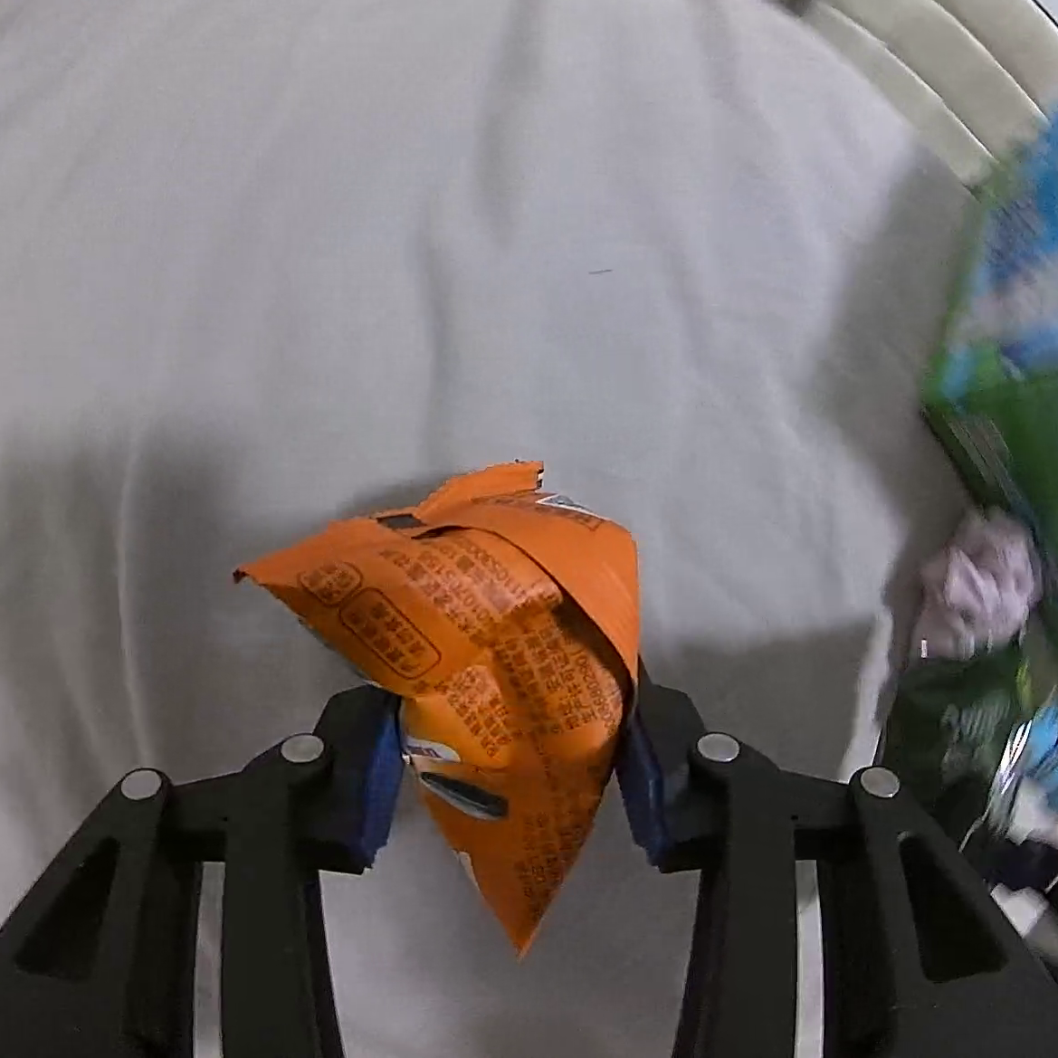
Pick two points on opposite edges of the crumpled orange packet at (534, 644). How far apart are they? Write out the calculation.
True size ≈ 4.9 cm
Opposite edges: (408, 740), (637, 567)
Size in pixels = √((637 - 408)² + (740 - 567)²) = 287 px
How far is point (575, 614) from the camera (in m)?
0.086
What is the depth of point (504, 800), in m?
0.088
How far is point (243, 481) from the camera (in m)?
0.148
